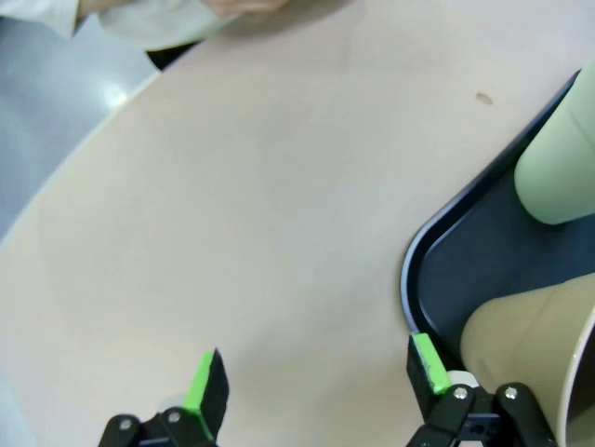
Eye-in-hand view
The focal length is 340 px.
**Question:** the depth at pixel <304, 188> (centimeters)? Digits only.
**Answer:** 26.0

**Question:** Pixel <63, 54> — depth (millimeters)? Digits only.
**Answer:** 1437

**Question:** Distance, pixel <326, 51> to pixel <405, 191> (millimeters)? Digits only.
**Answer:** 150

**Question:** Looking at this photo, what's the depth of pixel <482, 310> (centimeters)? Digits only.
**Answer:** 19.9

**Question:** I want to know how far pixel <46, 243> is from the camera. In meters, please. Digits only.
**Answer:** 0.304

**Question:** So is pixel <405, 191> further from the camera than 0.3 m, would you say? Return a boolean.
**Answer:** False

